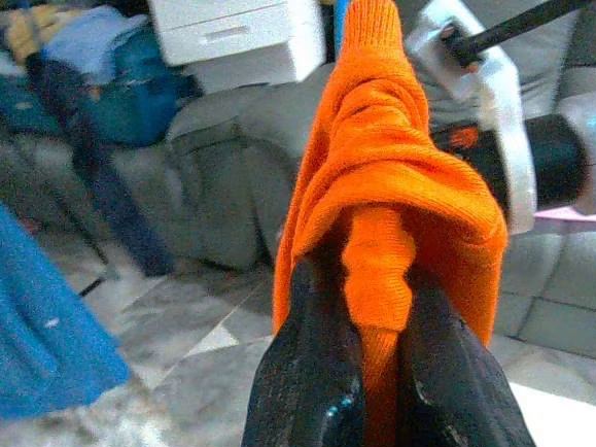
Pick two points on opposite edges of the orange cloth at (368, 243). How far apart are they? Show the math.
Actual size ≈ 5.5 cm
Opposite edges: (286, 221), (499, 278)
Apparent size = sqrt((499 - 286)^2 + (278 - 221)^2) = 220 px
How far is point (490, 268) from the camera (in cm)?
8.1
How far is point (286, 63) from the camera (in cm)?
107.3
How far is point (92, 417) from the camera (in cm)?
96.2
